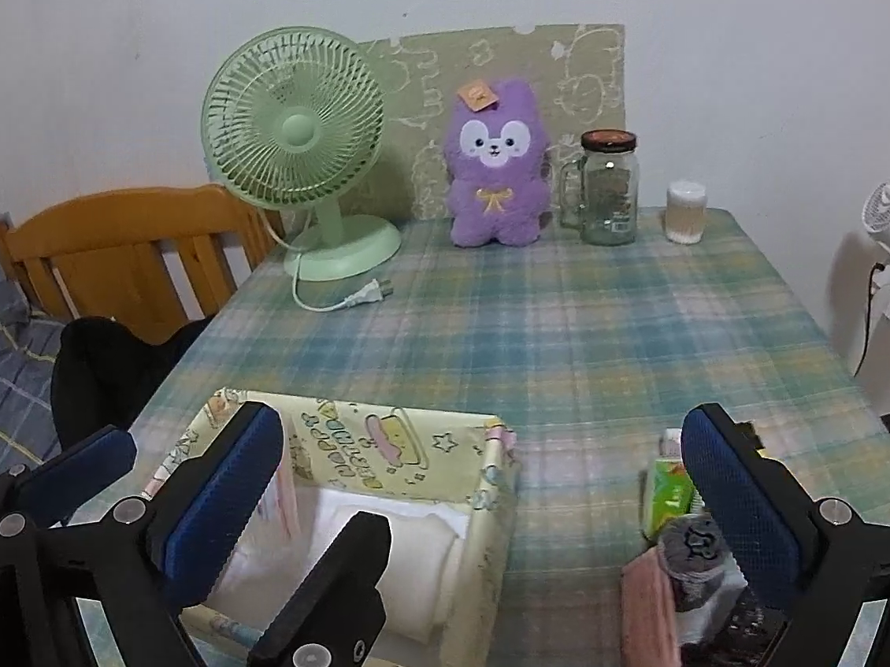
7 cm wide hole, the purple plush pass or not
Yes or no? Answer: no
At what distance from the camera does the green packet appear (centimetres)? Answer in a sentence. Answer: Relative to the camera, the green packet sits at a depth of 26.5 cm.
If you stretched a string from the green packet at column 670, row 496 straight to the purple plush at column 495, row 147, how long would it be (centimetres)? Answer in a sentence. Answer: The distance from the green packet at column 670, row 496 to the purple plush at column 495, row 147 is 47.3 cm.
